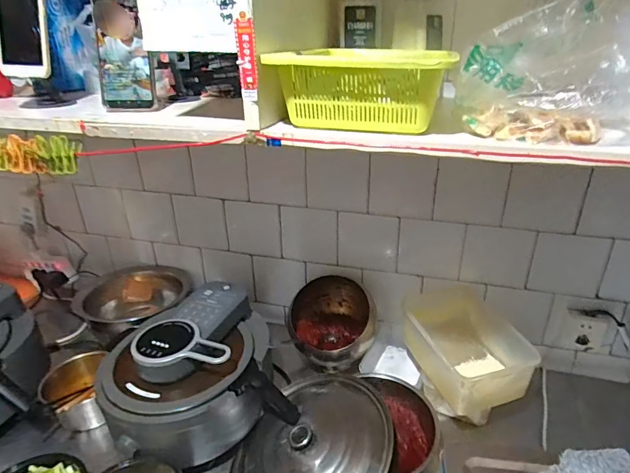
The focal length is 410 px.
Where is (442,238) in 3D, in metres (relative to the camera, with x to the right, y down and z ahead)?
(0.312, 0.005, 0.983)

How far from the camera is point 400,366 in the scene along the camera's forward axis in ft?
3.450

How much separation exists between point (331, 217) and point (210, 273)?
41.0cm

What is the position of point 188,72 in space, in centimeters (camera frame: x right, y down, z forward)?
(-23.9, -31.0, 80.3)

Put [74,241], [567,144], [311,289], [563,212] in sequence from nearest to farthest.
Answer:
[567,144] < [563,212] < [311,289] < [74,241]

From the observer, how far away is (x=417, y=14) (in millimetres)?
713

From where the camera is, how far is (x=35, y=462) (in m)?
0.742

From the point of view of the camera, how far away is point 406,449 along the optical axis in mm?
780

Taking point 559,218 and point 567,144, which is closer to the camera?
point 567,144

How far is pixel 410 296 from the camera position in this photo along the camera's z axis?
1.045m

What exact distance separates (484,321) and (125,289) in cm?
96.7

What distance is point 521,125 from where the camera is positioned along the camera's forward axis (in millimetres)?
470

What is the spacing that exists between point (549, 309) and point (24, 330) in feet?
4.001

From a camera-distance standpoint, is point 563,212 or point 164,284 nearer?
point 563,212

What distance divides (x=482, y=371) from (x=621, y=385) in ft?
1.410

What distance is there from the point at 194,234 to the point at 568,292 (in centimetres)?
98.2

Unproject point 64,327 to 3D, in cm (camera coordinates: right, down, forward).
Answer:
(-78.4, 28.6, 136.0)

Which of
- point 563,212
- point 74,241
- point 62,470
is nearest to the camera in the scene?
point 62,470

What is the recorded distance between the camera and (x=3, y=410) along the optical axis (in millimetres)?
842

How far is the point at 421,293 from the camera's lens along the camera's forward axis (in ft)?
3.399

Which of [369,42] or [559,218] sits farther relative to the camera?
[559,218]

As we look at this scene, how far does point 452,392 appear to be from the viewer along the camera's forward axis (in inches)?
31.44

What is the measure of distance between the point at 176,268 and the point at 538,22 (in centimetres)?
107.4
